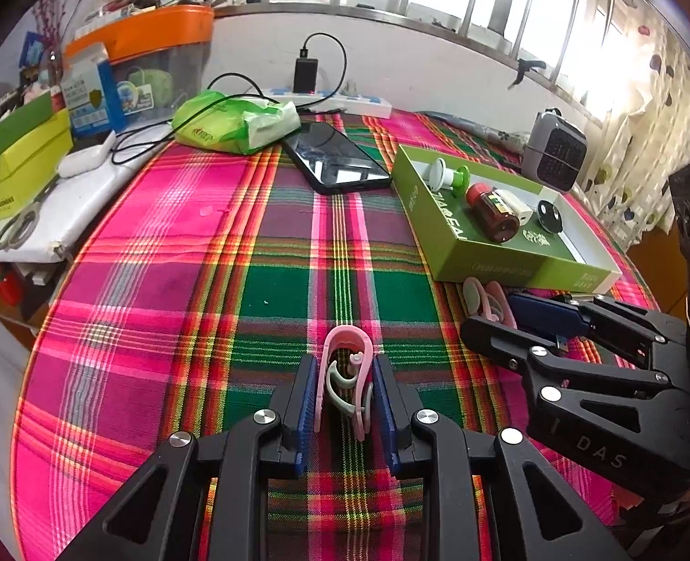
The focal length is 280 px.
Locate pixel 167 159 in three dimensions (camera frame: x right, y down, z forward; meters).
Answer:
(-0.193, -0.135, 0.243)

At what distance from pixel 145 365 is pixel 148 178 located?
0.204m

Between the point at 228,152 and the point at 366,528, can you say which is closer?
the point at 366,528

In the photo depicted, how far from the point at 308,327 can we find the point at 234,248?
0.074m

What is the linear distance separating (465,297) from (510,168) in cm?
37.4

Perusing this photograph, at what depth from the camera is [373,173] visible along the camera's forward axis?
24.7 cm

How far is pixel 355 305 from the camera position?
0.155 metres

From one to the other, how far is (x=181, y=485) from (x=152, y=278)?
13.7 centimetres

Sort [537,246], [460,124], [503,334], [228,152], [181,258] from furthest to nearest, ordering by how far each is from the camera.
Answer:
[460,124] → [228,152] → [537,246] → [181,258] → [503,334]

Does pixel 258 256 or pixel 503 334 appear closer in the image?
pixel 503 334

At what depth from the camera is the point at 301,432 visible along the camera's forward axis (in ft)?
0.236

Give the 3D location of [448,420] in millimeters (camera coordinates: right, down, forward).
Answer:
(32, 42, 73)

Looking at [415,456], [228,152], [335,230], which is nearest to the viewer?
[415,456]

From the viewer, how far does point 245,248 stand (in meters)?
0.172

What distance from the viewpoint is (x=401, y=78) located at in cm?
47.4

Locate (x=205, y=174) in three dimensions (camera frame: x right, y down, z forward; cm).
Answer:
(-13.1, -10.2, 22.8)

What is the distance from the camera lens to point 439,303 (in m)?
0.166

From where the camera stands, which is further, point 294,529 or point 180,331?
point 180,331

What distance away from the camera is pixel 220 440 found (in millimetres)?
68

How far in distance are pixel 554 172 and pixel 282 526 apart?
526mm

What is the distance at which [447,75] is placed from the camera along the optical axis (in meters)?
0.461

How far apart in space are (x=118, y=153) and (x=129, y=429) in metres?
0.364

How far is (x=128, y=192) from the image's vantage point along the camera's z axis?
0.200 meters
